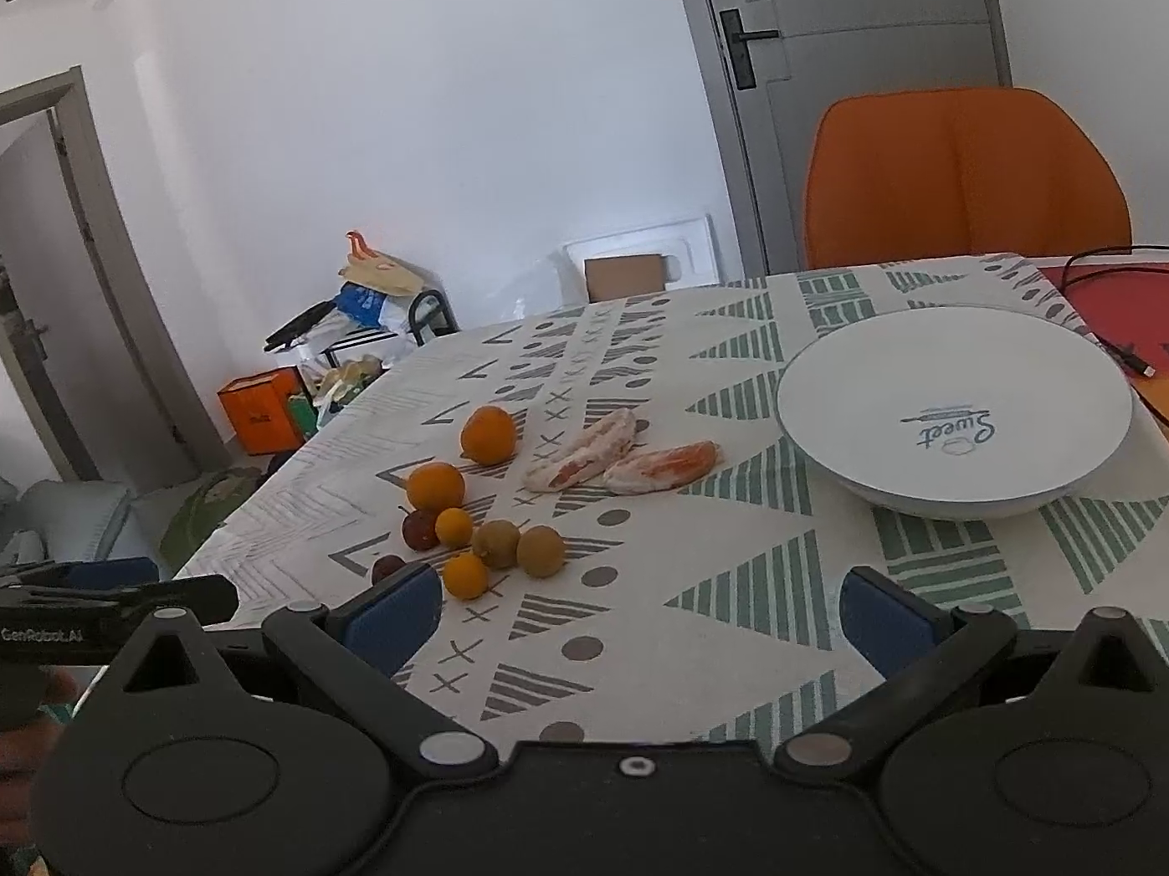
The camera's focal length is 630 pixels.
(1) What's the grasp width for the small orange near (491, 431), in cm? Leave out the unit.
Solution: 4.0
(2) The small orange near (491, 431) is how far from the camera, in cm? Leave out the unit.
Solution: 42.7
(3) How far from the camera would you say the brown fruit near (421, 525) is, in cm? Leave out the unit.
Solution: 36.7
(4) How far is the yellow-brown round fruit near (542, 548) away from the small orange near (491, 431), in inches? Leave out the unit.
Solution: 5.3
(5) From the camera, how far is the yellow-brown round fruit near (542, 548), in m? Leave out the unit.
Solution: 0.320
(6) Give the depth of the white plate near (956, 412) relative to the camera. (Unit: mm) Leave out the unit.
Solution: 344
